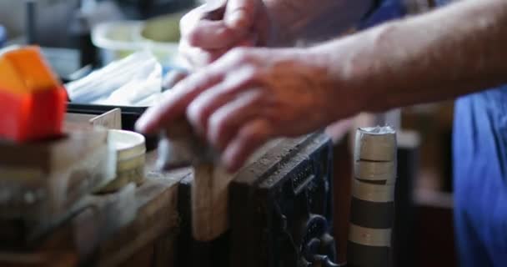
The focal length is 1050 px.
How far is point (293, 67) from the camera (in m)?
0.660
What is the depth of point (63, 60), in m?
1.201
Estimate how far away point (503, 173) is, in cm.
98.8
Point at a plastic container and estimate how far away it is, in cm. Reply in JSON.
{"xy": [138, 38], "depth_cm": 128.1}
